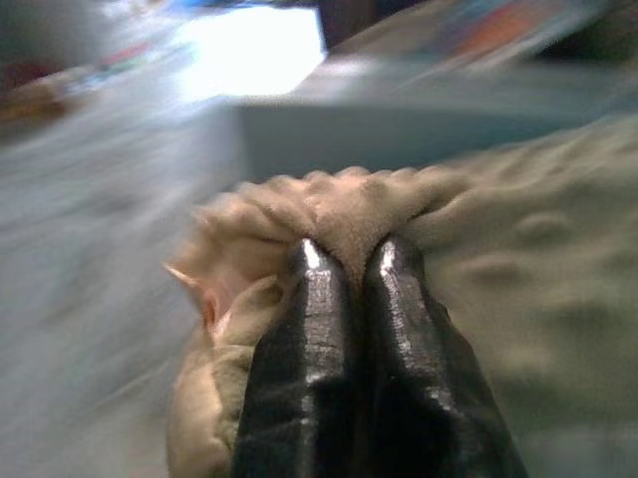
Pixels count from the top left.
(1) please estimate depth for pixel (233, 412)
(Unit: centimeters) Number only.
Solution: 7.4
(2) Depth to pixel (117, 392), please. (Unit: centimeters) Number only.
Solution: 77.6
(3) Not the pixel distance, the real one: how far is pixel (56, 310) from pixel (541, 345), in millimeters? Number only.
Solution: 1002
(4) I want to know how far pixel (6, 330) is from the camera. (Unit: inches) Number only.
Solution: 33.0
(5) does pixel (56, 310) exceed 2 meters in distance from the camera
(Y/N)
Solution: N.
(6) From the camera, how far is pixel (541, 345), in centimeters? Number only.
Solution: 8.6
